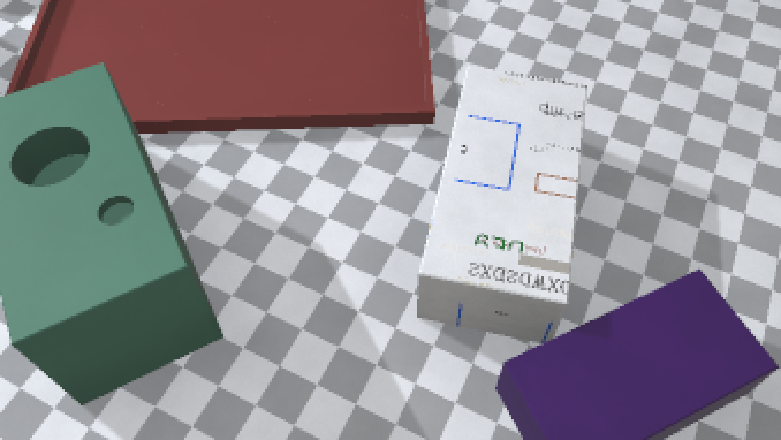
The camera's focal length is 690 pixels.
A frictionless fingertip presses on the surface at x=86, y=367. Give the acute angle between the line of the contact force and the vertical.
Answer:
approximately 90°
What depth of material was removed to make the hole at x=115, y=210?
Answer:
approximately 0.5 cm
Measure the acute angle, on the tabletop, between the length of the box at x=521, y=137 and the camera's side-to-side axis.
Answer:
approximately 77°
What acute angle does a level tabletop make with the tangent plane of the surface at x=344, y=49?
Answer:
approximately 0°
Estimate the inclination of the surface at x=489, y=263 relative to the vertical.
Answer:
approximately 90°
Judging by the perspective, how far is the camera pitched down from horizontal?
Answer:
approximately 58°
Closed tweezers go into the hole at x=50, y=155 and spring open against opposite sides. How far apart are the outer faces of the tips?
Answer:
approximately 3.4 cm
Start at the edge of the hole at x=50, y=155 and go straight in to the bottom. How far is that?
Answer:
approximately 2.2 cm
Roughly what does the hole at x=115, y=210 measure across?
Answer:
approximately 1.5 cm
